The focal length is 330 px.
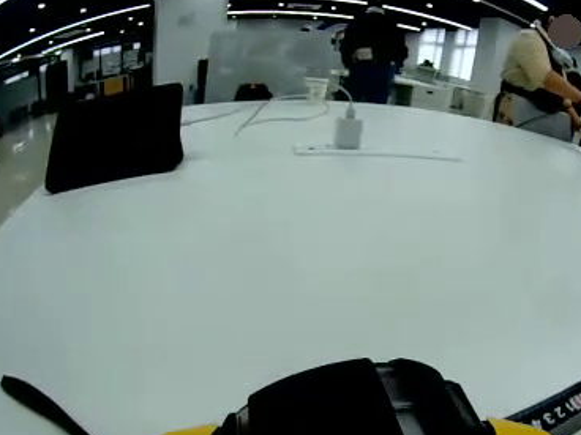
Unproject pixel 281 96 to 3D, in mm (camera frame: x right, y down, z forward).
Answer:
(-45, -427, 1138)

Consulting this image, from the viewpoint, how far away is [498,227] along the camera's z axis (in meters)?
0.329

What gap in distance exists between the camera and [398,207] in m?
0.361

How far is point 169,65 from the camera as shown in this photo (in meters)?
4.166

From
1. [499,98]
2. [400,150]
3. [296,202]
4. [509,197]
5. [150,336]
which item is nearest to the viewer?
[150,336]

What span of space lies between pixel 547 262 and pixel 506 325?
135 millimetres

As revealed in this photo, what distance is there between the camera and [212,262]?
0.266 meters

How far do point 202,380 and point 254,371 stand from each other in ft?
0.101

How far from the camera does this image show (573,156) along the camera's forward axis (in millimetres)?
880

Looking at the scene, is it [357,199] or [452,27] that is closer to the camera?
[357,199]

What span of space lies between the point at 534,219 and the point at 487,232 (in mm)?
116

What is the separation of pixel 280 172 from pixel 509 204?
32.0 cm

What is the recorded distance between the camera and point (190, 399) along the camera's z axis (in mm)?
155

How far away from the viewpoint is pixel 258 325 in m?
0.205

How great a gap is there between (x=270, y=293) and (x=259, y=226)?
99 millimetres

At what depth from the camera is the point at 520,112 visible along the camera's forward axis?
121.9 cm

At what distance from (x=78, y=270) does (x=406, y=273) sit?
288mm

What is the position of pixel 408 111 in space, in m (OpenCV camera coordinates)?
(0.377, -0.372, 1.047)

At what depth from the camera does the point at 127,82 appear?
4482 mm

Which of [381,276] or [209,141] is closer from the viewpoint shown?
[381,276]

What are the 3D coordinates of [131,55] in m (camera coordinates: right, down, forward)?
(-2.521, -2.518, 4.301)

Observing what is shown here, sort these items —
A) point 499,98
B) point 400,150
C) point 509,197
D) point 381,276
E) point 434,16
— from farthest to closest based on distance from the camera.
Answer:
1. point 434,16
2. point 499,98
3. point 400,150
4. point 509,197
5. point 381,276

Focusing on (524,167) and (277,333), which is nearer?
(277,333)
